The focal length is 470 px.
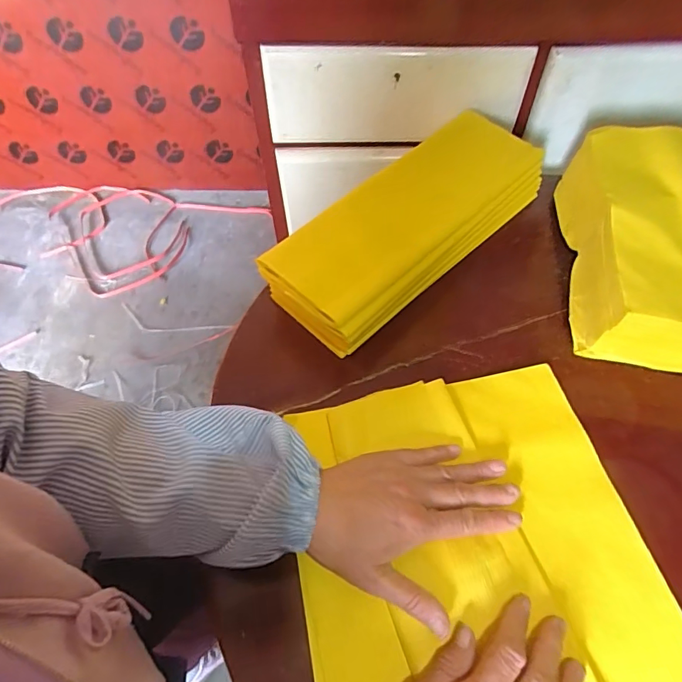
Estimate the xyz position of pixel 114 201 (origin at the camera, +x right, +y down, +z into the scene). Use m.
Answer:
(-0.670, -0.413, 1.385)

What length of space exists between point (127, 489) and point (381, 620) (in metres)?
0.206

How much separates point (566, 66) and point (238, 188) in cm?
98.1

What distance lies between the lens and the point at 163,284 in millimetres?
1195

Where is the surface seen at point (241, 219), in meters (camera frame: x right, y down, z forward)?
(-0.286, -0.350, 1.346)

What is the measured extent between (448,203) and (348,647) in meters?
0.411

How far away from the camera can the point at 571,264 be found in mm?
534

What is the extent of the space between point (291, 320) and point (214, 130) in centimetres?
92.9

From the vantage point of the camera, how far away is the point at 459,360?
1.539ft

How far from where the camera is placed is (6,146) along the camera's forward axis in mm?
1288

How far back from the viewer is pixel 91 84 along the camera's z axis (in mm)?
1128

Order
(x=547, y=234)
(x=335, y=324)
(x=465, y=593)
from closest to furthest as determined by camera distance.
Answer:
(x=465, y=593), (x=335, y=324), (x=547, y=234)

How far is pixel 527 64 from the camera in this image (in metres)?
0.576

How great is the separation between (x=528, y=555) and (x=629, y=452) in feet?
0.466

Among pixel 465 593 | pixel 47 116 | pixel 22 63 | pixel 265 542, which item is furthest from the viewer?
pixel 47 116

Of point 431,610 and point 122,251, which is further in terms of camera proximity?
point 122,251

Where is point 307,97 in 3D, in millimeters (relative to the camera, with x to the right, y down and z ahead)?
(-44, -318, 612)

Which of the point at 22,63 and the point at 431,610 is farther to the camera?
the point at 22,63

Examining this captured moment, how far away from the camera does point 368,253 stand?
456 millimetres

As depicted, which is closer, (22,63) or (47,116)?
(22,63)

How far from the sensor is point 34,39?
1.039 metres

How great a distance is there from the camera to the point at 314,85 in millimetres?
600

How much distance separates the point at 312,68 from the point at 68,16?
77.4 centimetres
